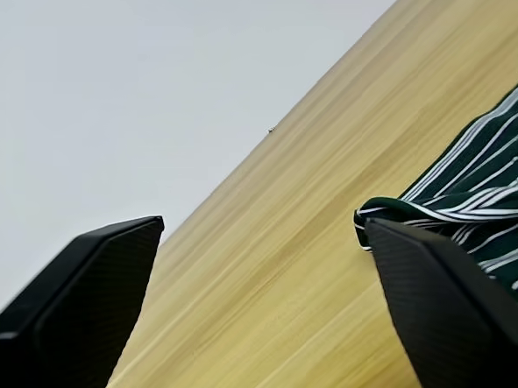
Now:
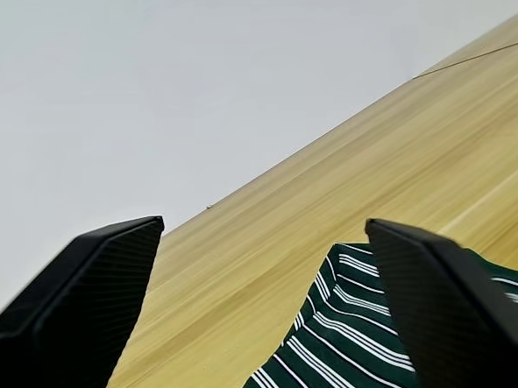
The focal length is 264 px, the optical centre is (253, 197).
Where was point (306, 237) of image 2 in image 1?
[451, 93]
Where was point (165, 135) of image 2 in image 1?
[221, 55]
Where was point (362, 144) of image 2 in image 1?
out of view
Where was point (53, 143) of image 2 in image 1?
[119, 94]
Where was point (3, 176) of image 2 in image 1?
[88, 139]
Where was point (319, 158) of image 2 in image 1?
[416, 23]
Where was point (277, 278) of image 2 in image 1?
[430, 142]
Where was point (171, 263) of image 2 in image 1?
[269, 180]
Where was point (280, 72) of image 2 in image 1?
out of view
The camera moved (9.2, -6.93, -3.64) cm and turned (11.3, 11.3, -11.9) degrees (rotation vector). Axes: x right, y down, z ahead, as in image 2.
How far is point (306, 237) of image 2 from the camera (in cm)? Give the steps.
Same point in image 1: (451, 93)
Lens distortion: small
With the camera's turn undone = (451, 93) rotated by (-11.3, -11.3, 11.9) degrees = (383, 188)
Parallax in x = 383 - 306 = 77 px
Pixels from centre = 383 - 253 = 130 px
Depth = (focal length * move right - pixels from centre * move ahead) / parallax = (264 * 9.2 - 130 * (-3.64)) / 77 = (2428.8 - (-473.2)) / 77 = 2902 / 77 = 37.7 cm
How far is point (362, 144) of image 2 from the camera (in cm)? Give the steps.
Same point in image 1: out of view, so can't triangulate
Estimated depth ~ 59.1 cm
